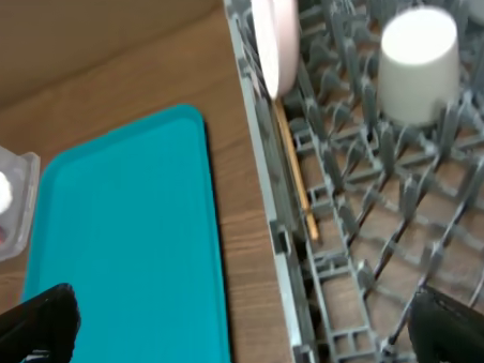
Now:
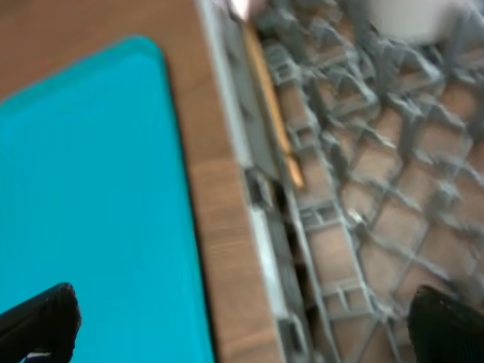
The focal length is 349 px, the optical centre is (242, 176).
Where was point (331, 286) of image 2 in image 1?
[341, 329]
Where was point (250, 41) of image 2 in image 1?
[277, 115]
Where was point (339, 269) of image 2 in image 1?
[349, 314]
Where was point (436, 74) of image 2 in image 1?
[430, 151]
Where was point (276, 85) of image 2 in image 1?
[298, 152]
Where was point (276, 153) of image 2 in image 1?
[297, 210]
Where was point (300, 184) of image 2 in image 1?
[315, 237]
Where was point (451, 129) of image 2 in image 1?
[445, 196]
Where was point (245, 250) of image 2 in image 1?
[266, 292]
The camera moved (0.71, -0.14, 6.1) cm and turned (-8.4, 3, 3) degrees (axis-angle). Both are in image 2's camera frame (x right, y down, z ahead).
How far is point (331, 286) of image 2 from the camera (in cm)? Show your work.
In image 1: (341, 329)
Lens distortion: small
With the camera's turn undone = (341, 329) rotated by (8.4, -3, -3) degrees = (323, 265)
Parallax in y = 265 - 286 = -21 px
Pixels from centre = 265 - 176 = 89 px
Depth = (focal length * move down - pixels from centre * move ahead) / parallax = (349 * (-0.14) - 89 * 6.1) / (-21) = (-48.86 - 542.9) / (-21) = -591.76 / (-21) = 28.2 cm
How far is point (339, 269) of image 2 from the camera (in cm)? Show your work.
In image 1: (349, 314)
Lens distortion: small
With the camera's turn undone = (349, 314) rotated by (8.4, -3, -3) degrees = (330, 251)
Parallax in y = 251 - 269 = -18 px
Pixels from centre = 251 - 176 = 75 px
Depth = (focal length * move down - pixels from centre * move ahead) / parallax = (349 * (-0.14) - 75 * 6.1) / (-18) = (-48.86 - 457.5) / (-18) = -506.36 / (-18) = 28.1 cm
